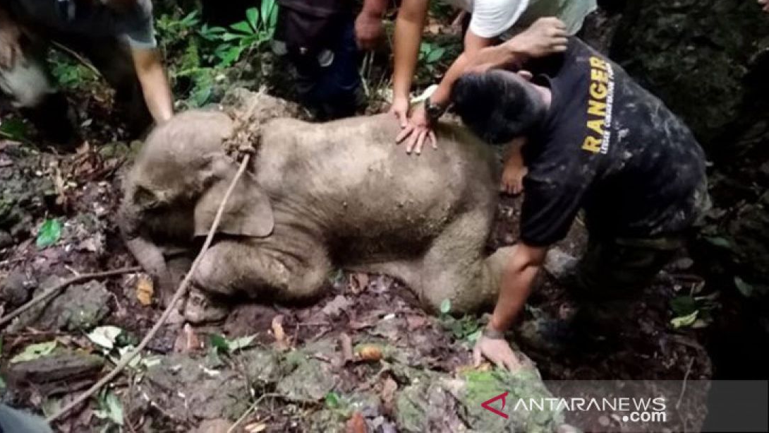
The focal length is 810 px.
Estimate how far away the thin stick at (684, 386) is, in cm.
375.8
